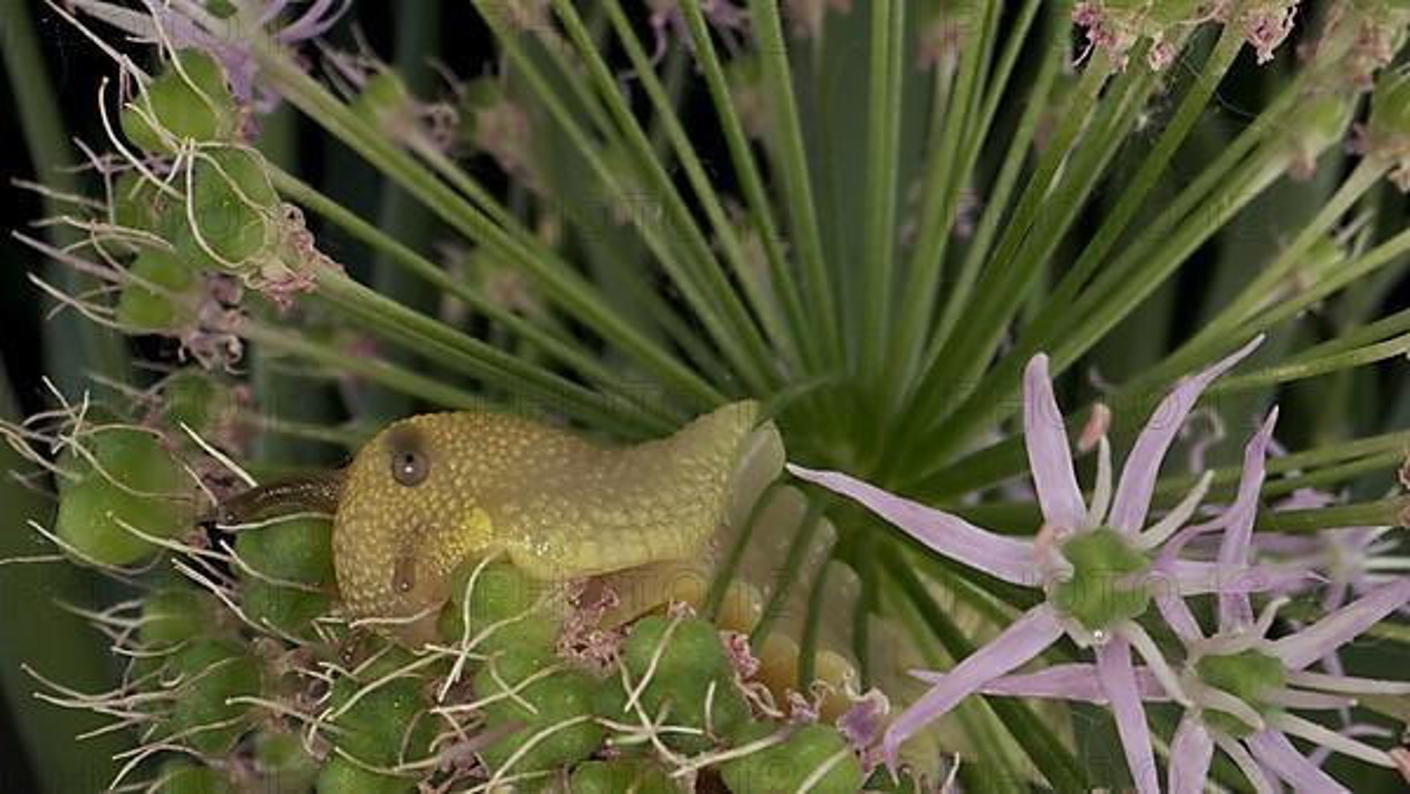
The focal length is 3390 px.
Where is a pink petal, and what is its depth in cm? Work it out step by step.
Pixel: (936, 527)
Edge pixels: (790, 463), (1032, 572)
Apparent size = sqrt((1032 - 790)**2 + (572 - 463)**2) = 265 px
True size ~ 1.1 cm
Distance from the camera = focal length * true size / apparent size = 3390 * 1.1 / 265 = 14.1 cm
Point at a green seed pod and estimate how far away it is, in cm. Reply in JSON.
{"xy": [121, 506], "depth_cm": 15.2}
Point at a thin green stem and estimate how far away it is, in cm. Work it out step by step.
Pixel: (480, 226)
Edge pixels: (259, 57), (720, 400)
Apparent size = sqrt((720 - 259)**2 + (400 - 57)**2) = 575 px
True size ~ 2.7 cm
Distance from the camera = focal length * true size / apparent size = 3390 * 2.7 / 575 = 15.9 cm
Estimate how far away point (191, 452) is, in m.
0.157
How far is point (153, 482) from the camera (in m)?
0.153
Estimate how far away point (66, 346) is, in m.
0.196
